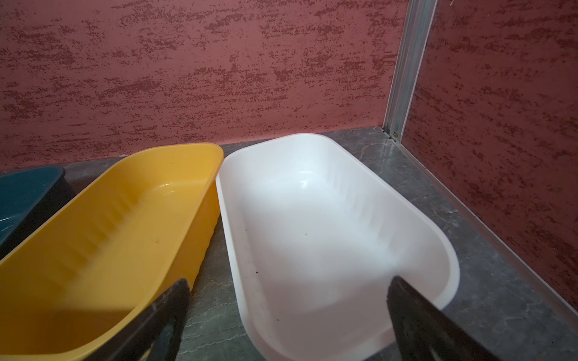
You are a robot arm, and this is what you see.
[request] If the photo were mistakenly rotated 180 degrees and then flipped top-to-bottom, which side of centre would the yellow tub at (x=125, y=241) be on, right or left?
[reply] right
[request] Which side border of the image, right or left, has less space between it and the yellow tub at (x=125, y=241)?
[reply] left
